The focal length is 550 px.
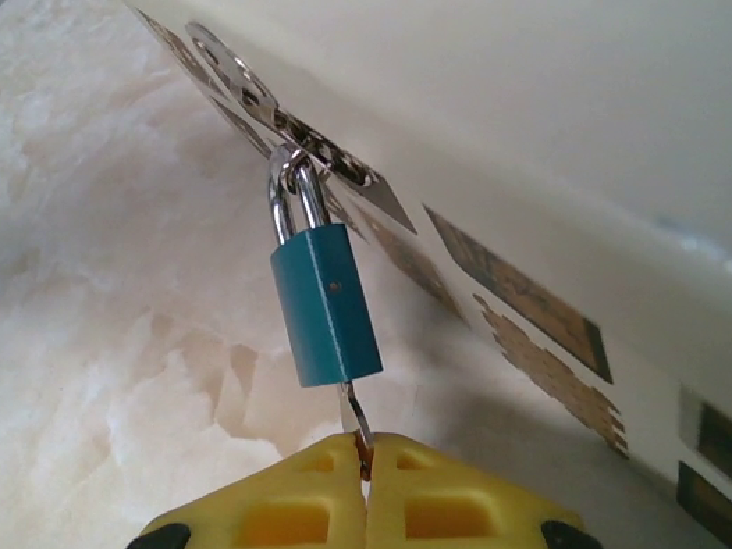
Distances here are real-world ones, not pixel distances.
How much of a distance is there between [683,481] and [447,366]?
0.168 ft

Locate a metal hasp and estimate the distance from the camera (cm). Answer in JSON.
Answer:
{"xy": [315, 149], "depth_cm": 8.5}

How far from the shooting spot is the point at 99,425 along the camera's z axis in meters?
0.153

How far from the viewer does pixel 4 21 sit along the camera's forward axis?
441mm

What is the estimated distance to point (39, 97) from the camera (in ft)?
1.017

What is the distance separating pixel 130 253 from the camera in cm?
19.0

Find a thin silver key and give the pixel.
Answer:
(355,409)

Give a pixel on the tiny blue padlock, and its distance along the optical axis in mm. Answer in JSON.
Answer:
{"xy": [324, 306], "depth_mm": 83}

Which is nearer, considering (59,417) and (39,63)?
(59,417)

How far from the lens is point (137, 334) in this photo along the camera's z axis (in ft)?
0.545

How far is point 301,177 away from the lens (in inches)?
3.45

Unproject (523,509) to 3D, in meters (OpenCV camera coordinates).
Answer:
(0.019, 0.029, 0.068)

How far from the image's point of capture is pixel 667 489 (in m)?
0.088

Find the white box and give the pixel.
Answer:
[537, 86]

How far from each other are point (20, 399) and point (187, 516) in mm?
140

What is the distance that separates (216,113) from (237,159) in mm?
35

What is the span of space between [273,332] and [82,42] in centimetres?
28.7

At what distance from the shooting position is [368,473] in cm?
8.1

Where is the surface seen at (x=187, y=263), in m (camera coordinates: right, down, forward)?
(-0.057, -0.004, 0.174)

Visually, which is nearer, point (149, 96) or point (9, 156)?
point (149, 96)

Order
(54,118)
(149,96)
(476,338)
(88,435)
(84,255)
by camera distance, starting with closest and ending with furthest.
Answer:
(476,338) → (88,435) → (84,255) → (149,96) → (54,118)
